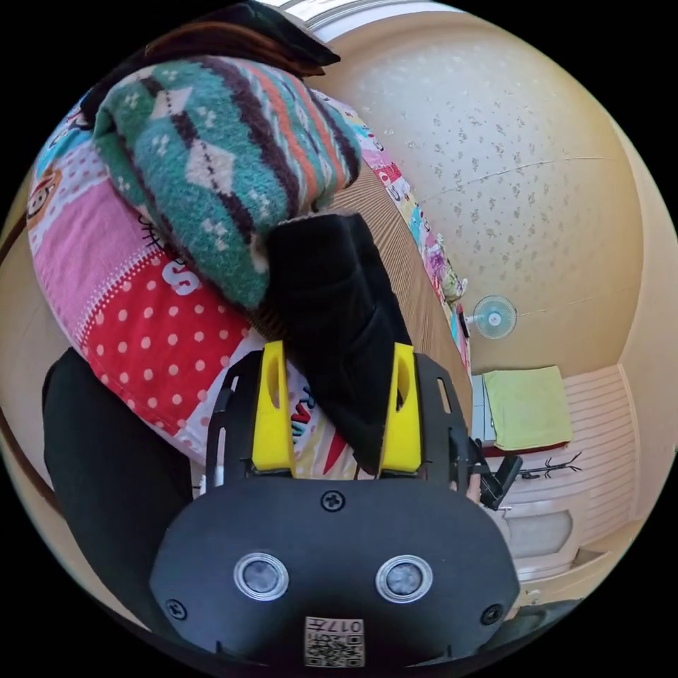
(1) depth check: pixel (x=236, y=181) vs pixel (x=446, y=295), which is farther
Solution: pixel (x=446, y=295)
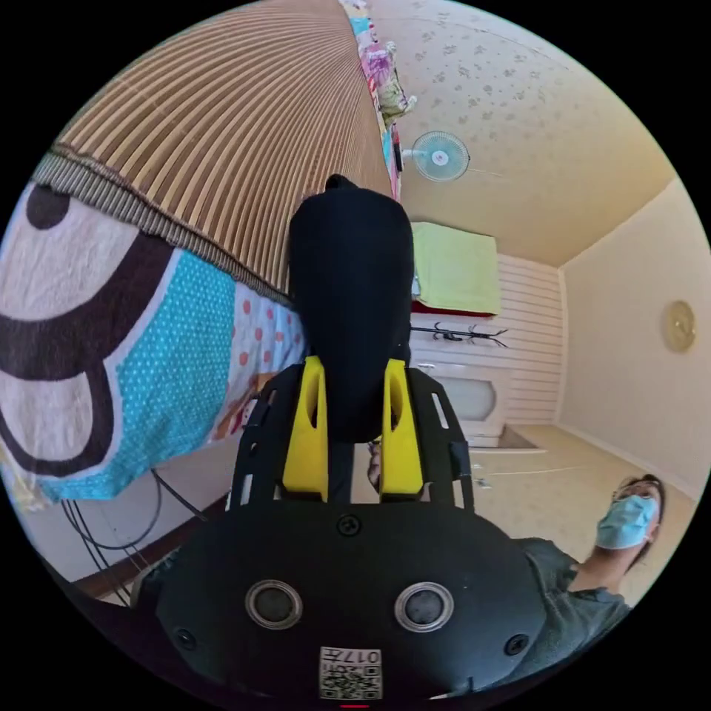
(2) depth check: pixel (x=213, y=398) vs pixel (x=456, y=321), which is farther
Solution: pixel (x=456, y=321)
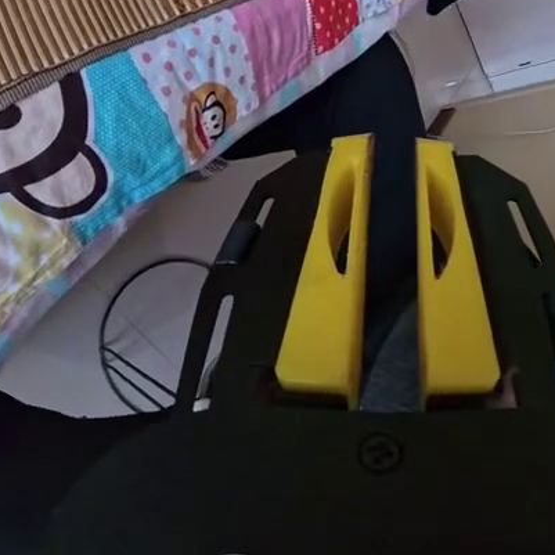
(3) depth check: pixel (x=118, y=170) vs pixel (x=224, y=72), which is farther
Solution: pixel (x=224, y=72)
